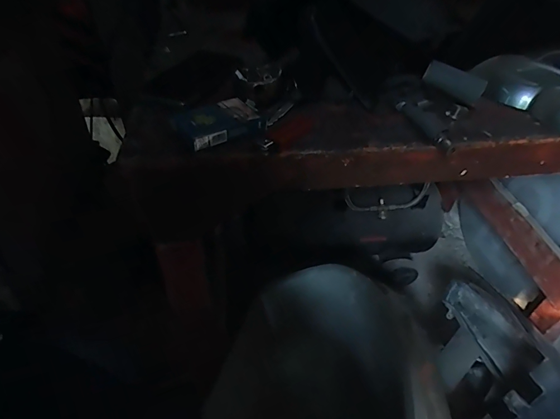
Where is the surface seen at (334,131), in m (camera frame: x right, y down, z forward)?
(0.058, -0.084, 0.399)

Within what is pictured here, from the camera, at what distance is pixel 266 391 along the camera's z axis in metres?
0.637

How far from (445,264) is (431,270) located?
1.63 inches

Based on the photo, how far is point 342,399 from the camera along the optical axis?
58.2cm

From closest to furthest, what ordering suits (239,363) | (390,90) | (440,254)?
(390,90)
(239,363)
(440,254)

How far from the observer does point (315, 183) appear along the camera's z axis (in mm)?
409

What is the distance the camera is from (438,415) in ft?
1.435

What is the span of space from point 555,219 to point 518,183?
0.384ft

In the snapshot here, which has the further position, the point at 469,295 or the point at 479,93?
the point at 469,295

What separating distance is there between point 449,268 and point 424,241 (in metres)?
0.174

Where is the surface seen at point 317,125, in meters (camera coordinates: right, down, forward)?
(0.041, -0.092, 0.407)

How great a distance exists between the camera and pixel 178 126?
0.368m

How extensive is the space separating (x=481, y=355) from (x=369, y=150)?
52.1 cm

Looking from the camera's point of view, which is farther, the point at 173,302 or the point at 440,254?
the point at 440,254

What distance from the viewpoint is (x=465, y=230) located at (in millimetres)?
1132

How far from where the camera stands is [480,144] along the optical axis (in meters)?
0.399

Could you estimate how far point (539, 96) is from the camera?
0.443 m

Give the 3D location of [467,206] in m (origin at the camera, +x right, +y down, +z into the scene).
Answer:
(0.557, -0.007, 1.103)

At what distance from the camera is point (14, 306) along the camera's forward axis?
2.366ft

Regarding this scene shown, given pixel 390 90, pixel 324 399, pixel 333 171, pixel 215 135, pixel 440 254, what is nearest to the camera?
pixel 215 135

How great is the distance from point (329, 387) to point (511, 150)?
437 mm

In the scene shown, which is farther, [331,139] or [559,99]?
[559,99]

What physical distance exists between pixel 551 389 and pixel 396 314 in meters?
0.224
